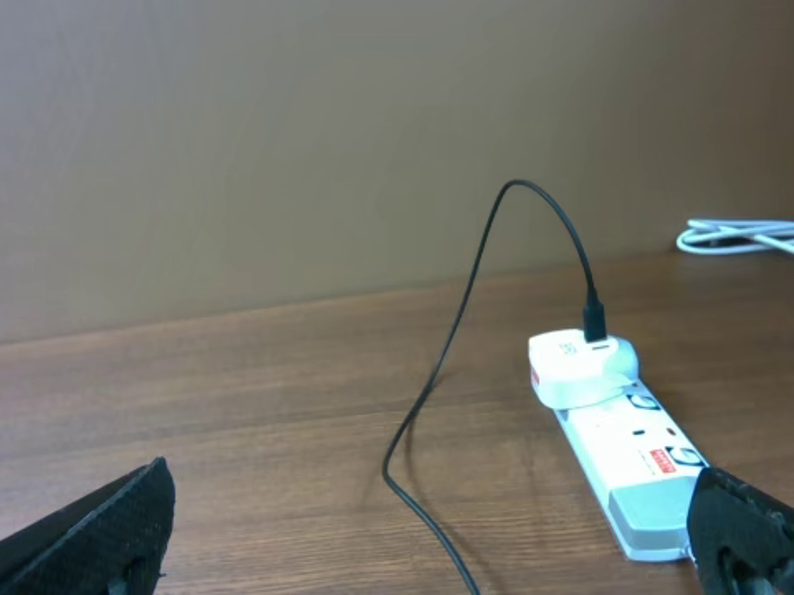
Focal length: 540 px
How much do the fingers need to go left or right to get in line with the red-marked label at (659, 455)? 13.0 cm right or so.
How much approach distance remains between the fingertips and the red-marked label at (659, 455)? The red-marked label at (659, 455): 17.2 cm.
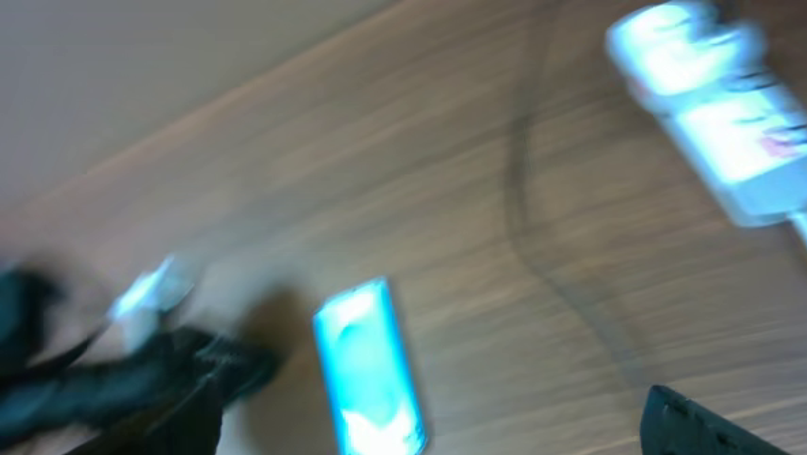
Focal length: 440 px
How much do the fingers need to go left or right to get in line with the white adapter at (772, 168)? 23.6 cm right or so.
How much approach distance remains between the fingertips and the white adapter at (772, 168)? The white adapter at (772, 168): 22.9 cm.
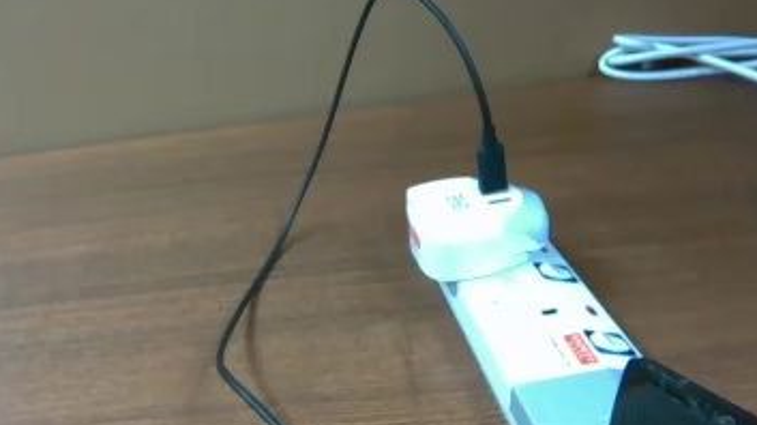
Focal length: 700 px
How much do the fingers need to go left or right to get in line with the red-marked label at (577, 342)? 13.2 cm right or so.
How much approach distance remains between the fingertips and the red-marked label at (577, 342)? The red-marked label at (577, 342): 17.1 cm.
